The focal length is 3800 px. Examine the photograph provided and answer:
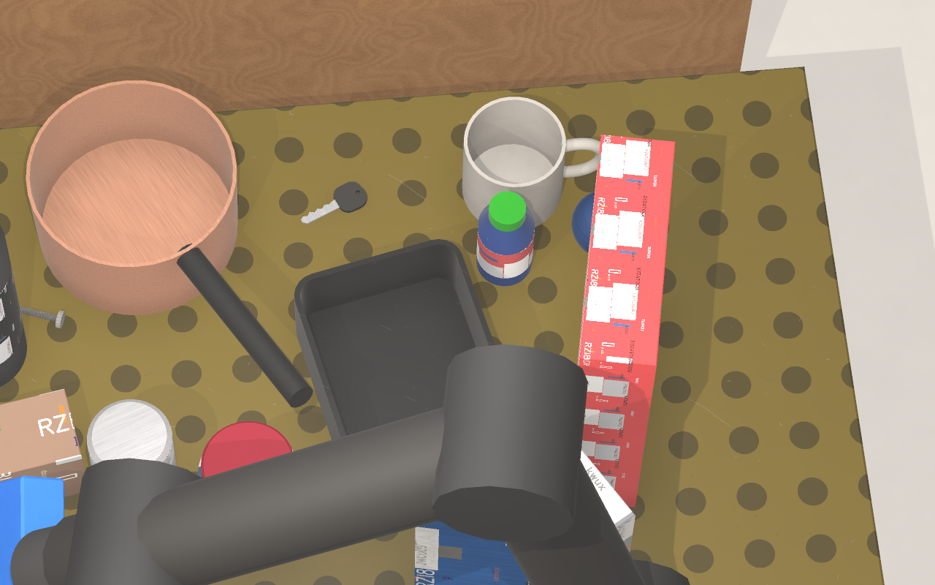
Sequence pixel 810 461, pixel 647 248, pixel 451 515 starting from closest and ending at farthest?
pixel 451 515 → pixel 647 248 → pixel 810 461

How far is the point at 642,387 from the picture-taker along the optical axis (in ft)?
9.32

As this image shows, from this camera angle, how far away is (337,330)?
311.0 cm

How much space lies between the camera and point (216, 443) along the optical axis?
115.95 inches

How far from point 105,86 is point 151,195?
11.1 centimetres

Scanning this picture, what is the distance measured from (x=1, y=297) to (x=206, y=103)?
2.408 ft

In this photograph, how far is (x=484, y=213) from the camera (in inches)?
121.19

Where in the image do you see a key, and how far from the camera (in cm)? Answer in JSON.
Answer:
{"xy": [340, 201], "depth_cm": 316.2}

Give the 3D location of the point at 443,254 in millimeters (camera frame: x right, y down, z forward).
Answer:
(-19, -31, 3092)

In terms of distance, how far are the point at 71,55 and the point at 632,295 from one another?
909 millimetres

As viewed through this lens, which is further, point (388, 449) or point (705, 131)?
point (705, 131)

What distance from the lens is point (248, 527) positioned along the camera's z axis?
261.3 centimetres

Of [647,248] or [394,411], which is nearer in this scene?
[647,248]

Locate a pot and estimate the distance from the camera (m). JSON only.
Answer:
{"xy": [145, 210], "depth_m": 3.154}

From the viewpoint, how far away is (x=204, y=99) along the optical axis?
3.66m

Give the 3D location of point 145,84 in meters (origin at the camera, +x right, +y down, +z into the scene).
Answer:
(-0.263, -0.170, 3.102)

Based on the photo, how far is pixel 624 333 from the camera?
2.81 meters

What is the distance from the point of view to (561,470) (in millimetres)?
2499

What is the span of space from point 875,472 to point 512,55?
21.67 inches
